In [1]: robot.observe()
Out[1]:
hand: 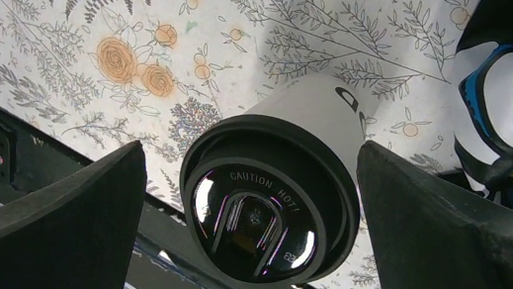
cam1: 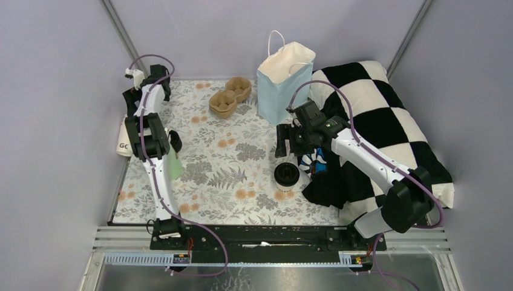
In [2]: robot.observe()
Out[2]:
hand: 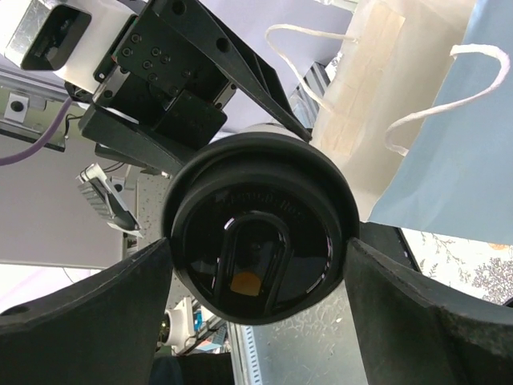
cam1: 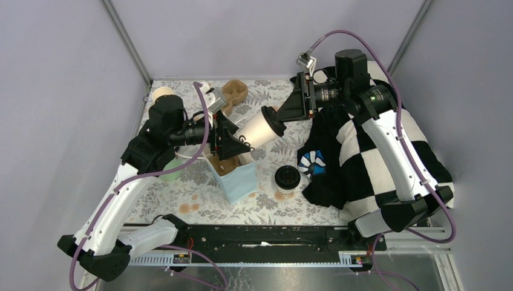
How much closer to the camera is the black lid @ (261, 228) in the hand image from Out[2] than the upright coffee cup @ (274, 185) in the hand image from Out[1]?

4.1 centimeters

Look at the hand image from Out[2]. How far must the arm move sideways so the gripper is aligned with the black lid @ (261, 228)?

Right: 0.2 centimeters

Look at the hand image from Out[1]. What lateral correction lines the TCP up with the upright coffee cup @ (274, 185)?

Right: 1.0 centimeters

